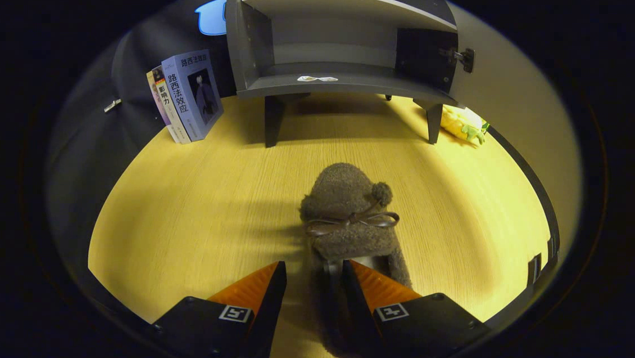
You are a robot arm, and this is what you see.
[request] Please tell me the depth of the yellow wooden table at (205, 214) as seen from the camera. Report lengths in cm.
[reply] Approx. 22.4 centimetres
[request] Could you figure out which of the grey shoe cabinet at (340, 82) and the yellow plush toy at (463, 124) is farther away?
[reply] The yellow plush toy
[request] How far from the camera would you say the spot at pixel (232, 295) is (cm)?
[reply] Approx. 8.3 centimetres
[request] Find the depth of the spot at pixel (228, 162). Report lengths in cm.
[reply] Approx. 29.1 centimetres
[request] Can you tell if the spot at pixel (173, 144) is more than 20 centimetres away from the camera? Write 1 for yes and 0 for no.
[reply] 1
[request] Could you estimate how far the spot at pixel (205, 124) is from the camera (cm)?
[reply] Approx. 35.9 centimetres
